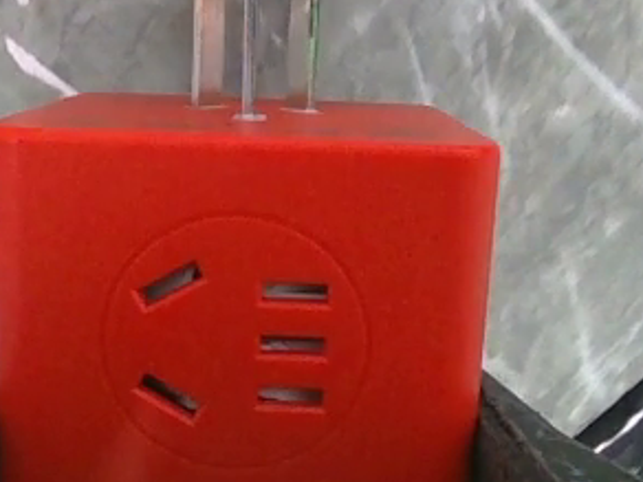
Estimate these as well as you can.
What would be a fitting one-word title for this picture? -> Adapter
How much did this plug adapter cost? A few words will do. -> Can't tell from the photo.
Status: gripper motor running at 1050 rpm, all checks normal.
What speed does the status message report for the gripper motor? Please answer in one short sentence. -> The gripper motor is running at 1050 rpm.
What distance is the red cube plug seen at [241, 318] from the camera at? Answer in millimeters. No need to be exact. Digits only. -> 114
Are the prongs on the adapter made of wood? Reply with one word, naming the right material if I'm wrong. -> Metal
